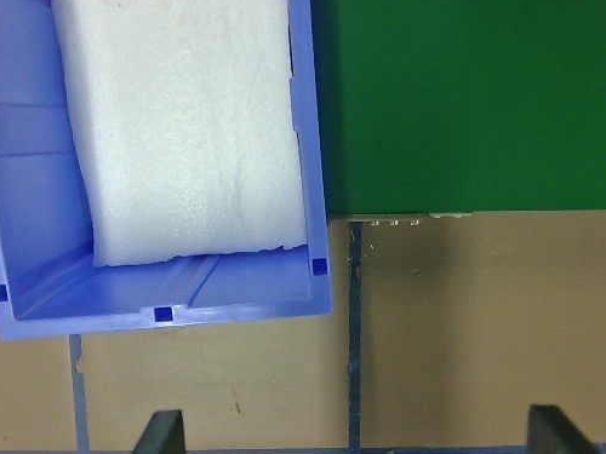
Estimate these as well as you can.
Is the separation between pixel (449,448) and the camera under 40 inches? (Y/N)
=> Y
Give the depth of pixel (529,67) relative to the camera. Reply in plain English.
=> Depth: 14.7 inches.
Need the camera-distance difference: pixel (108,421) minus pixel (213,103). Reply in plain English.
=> 3.2 inches.
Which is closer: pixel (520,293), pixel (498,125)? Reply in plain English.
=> It looks like pixel (498,125) is nearer.
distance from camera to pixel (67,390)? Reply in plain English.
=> The camera is 19.2 inches from pixel (67,390).
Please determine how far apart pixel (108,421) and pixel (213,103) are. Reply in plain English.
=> It's about 11.5 inches.
